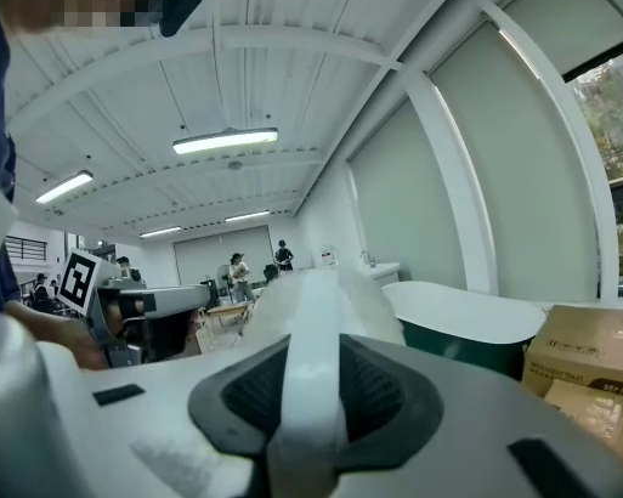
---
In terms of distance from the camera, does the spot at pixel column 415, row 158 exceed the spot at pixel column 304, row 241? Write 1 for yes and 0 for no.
0
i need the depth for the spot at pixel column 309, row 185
about 4.00 m
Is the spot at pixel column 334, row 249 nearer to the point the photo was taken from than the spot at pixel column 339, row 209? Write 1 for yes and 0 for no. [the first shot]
0
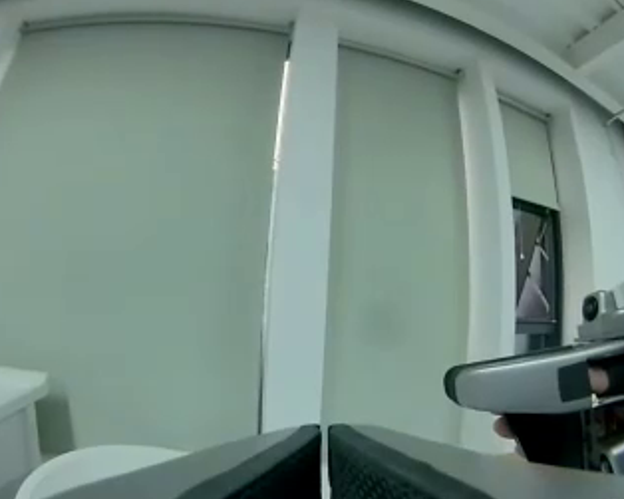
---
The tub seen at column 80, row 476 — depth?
about 0.57 m
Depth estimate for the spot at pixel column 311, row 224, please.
about 1.13 m
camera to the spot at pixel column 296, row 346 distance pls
about 1.02 m
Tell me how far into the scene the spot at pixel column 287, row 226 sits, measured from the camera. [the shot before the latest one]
about 5.06 m
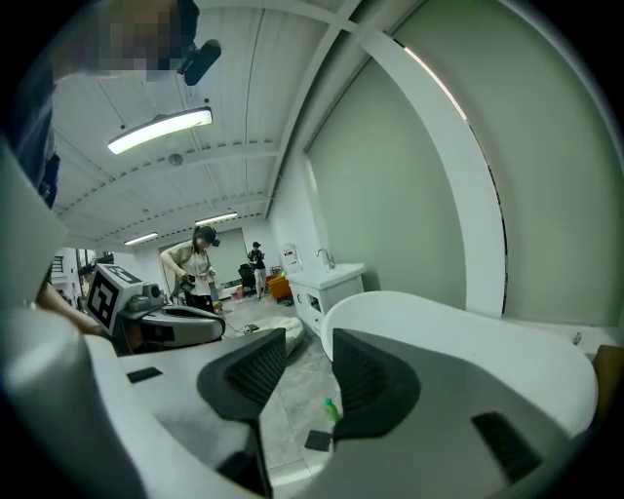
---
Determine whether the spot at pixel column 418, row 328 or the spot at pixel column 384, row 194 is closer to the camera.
the spot at pixel column 418, row 328
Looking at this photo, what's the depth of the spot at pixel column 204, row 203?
about 3.10 m
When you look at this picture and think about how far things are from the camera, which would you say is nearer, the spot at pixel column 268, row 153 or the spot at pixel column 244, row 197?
the spot at pixel column 268, row 153
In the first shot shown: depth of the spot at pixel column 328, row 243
about 3.94 m
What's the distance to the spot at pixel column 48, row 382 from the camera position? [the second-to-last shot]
about 0.91 m
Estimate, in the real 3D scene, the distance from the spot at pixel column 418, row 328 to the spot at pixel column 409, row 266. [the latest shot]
about 0.47 m
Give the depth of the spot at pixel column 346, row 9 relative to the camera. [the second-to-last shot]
about 1.30 m
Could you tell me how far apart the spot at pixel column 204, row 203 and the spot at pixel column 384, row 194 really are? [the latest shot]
about 3.93 m
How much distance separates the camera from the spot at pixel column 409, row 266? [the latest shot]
about 1.00 m
